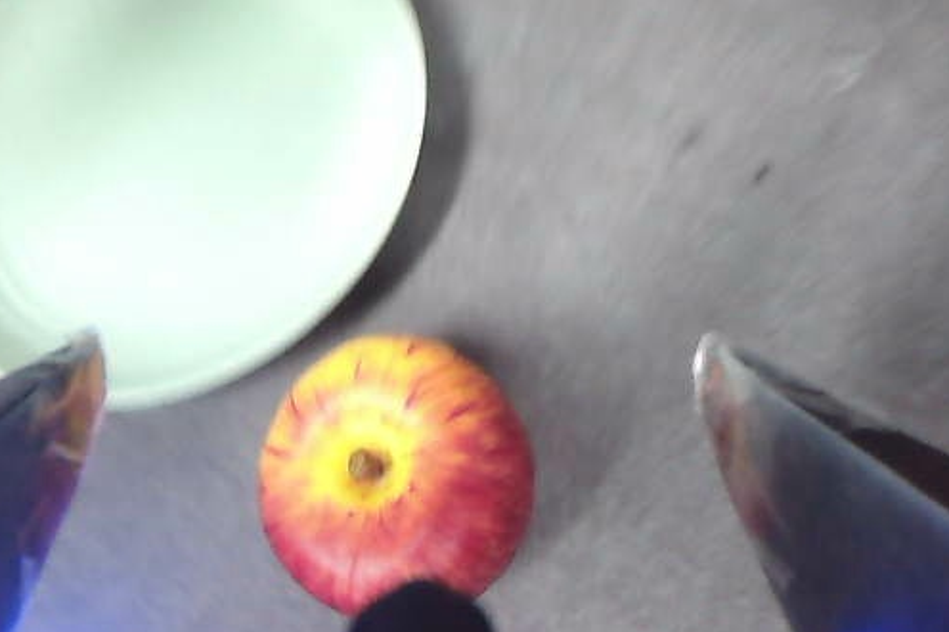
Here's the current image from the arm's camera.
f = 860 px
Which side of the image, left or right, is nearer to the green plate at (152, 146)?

left

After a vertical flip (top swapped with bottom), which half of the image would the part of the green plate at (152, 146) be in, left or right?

left

